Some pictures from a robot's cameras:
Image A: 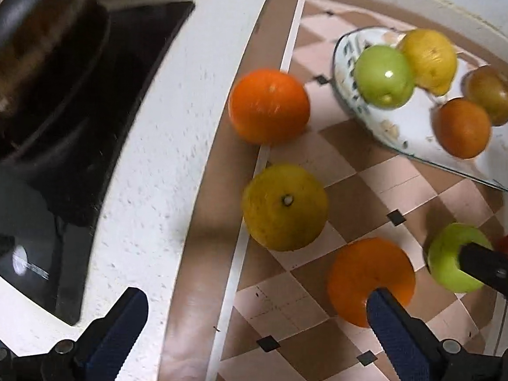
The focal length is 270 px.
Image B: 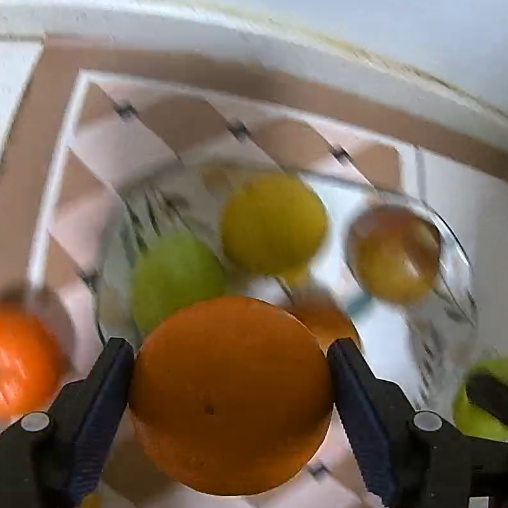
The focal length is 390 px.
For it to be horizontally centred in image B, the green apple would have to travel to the right.
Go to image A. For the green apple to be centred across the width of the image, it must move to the left.
